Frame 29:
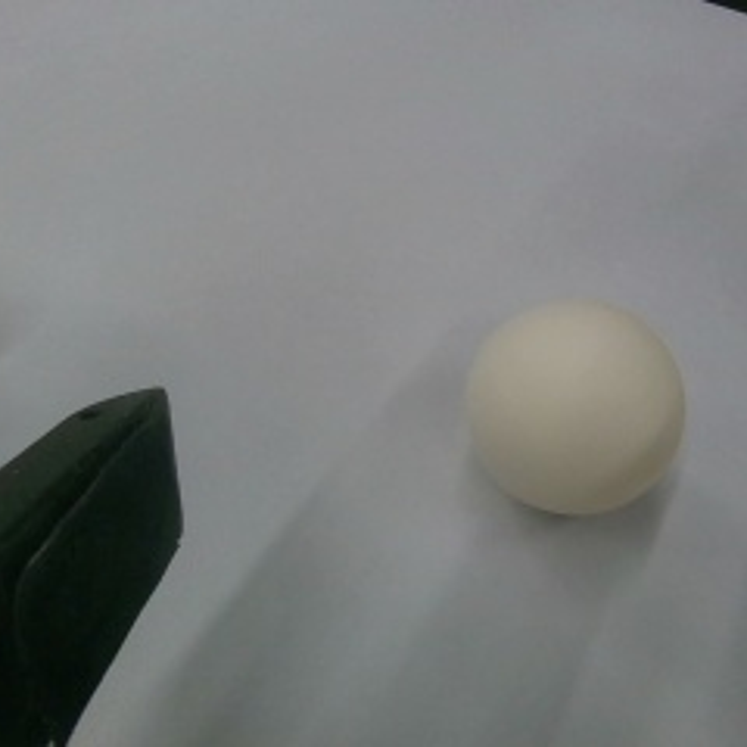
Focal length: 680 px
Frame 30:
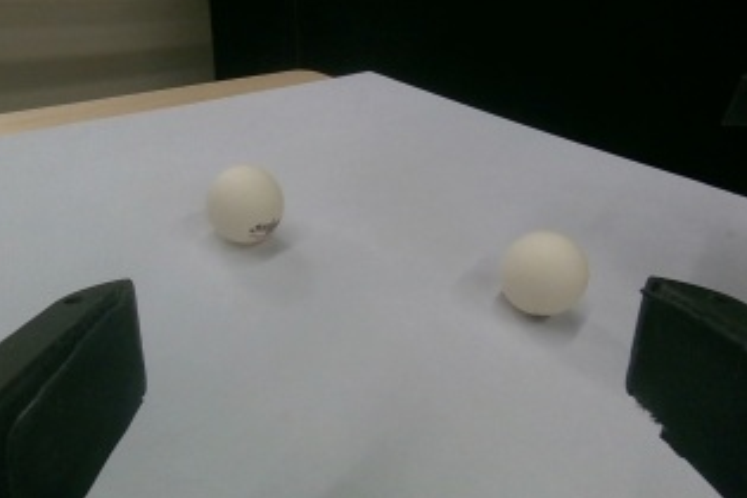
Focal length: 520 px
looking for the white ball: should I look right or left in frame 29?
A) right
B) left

A)

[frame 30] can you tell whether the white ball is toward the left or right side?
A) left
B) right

A)

